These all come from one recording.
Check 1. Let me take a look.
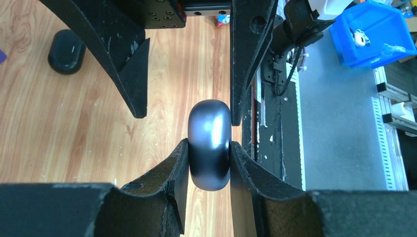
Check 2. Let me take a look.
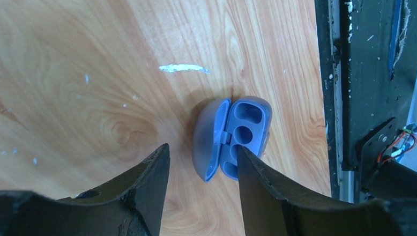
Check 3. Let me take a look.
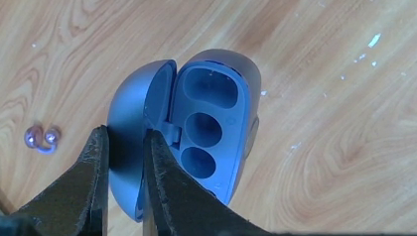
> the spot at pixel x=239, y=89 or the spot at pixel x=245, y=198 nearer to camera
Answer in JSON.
{"result": "spot at pixel x=239, y=89"}
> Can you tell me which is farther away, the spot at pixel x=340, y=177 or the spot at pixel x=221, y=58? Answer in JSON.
{"result": "spot at pixel x=340, y=177"}
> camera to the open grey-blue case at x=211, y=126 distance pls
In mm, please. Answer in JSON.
{"result_mm": 157}
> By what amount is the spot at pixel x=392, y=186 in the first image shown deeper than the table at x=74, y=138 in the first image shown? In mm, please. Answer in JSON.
{"result_mm": 334}
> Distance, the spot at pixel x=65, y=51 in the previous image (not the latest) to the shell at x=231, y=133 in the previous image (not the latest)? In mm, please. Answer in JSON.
{"result_mm": 108}
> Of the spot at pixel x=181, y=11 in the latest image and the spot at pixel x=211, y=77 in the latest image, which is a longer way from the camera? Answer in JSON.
{"result": "spot at pixel x=181, y=11 in the latest image"}
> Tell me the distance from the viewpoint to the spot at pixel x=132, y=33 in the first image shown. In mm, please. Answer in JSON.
{"result_mm": 166}
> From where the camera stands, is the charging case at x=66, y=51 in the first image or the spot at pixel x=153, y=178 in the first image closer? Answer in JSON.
{"result": "spot at pixel x=153, y=178 in the first image"}
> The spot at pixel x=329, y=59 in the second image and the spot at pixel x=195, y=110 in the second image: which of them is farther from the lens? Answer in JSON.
{"result": "spot at pixel x=329, y=59 in the second image"}
